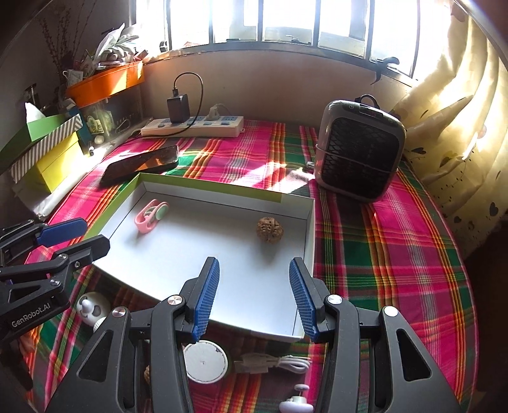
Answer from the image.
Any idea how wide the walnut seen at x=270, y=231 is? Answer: Around 3 cm across.
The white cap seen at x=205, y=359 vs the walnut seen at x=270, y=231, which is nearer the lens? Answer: The white cap, I think.
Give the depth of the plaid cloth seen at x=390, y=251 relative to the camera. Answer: Depth: 20 cm.
